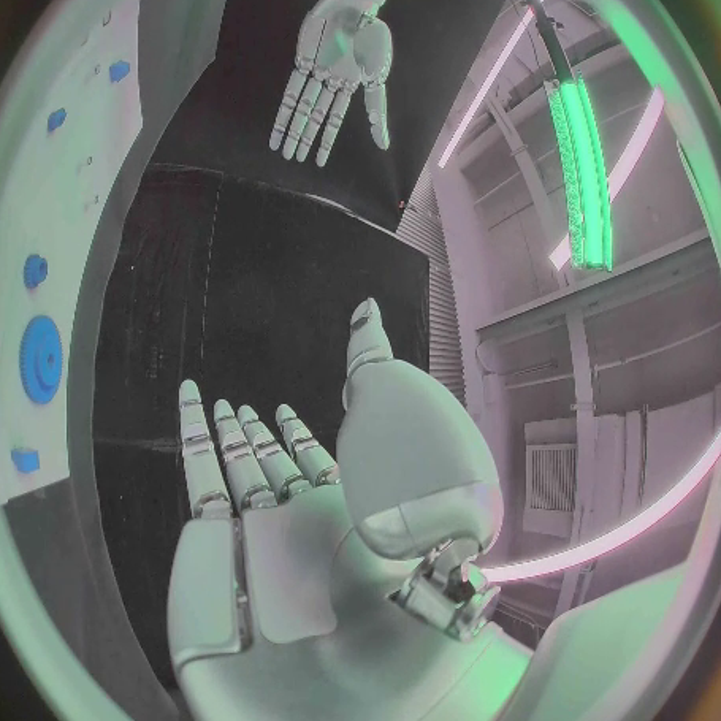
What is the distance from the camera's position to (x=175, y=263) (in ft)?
1.76

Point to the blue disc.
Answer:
(43,358)

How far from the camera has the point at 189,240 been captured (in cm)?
55.8

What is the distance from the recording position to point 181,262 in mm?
551

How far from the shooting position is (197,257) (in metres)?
0.58

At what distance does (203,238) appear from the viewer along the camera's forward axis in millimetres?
590
